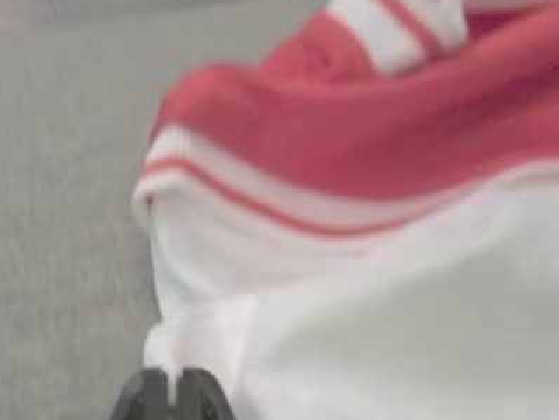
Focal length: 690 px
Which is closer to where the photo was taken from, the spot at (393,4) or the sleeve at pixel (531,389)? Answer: the sleeve at pixel (531,389)
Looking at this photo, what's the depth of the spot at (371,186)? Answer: about 6.2 in
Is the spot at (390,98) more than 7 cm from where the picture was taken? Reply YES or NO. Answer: YES
